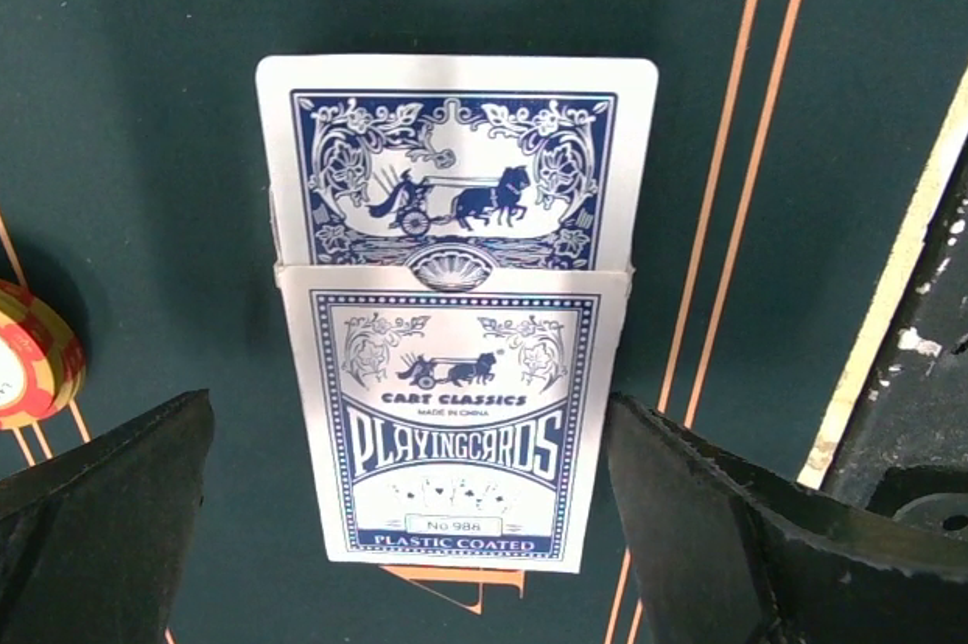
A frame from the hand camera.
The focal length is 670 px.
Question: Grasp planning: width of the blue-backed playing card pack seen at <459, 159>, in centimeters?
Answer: About 6.5 cm across.

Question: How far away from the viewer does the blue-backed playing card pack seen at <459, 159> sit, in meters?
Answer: Close to 0.112 m.

